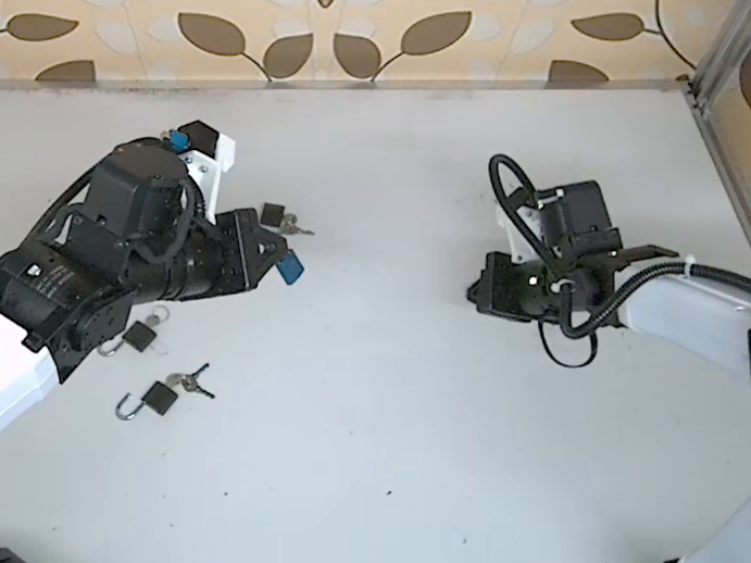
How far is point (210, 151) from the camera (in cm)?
68.0
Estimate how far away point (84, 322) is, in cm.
51.4
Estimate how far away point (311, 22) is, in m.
1.179
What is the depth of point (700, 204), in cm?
109.4
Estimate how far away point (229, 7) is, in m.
1.154
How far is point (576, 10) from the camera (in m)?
1.155
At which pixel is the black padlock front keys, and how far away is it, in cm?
(161, 397), 91.5 cm
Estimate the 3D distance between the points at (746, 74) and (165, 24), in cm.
86.9
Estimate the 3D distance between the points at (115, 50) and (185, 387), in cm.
54.4
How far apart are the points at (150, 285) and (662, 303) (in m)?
0.398
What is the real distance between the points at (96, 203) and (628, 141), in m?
0.892
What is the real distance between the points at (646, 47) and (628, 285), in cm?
67.4
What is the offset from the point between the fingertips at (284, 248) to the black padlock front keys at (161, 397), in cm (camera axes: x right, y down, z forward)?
-13.9, 18.9, 18.0
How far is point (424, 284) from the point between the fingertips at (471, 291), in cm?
5.8
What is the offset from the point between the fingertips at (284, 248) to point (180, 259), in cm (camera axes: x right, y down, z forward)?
-8.0, -0.4, -12.2
